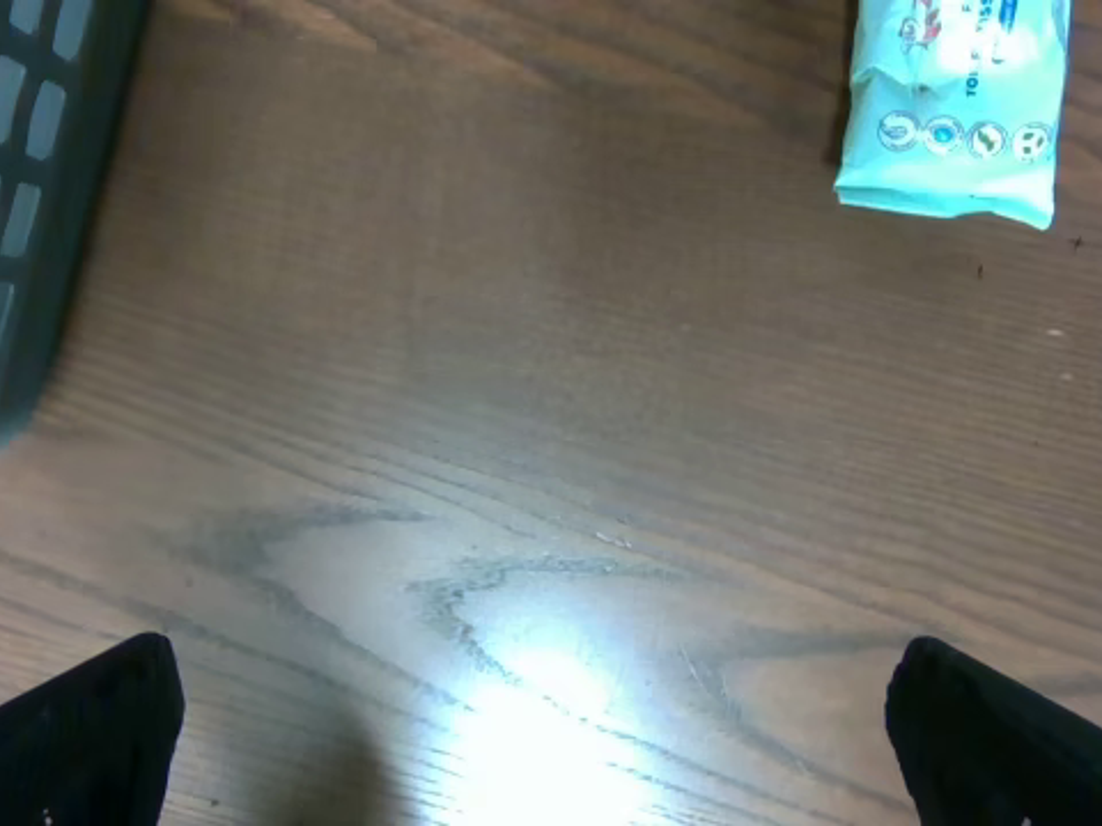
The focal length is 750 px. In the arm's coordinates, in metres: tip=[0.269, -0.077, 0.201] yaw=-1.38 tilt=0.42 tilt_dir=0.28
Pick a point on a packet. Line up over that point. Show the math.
Packet: at (960, 65)
Where the gripper would land: (544, 477)
Gap right in the picture ≈ 0.144 m
Gap up in the picture ≈ 0.150 m
Picture right, in the arm's axes = (cos(yaw), sin(yaw)) = (cos(-1.38), sin(-1.38)) = (0.190, -0.982)
Picture up, in the arm's axes = (-sin(yaw), cos(yaw)) = (0.982, 0.190)
Move = gap right × picture right + gap up × picture up = 0.144 × (0.190, -0.982) + 0.150 × (0.982, 0.190) = (0.175, -0.113) m
Target = tip + move = (0.269, -0.077) + (0.175, -0.113) = (0.444, -0.190) m
Distance to move = √(0.175² + (-0.113)²) = 0.208 m
Lined up before the move (within 0.02 m)? 0.208 ≥ 0.02, so no
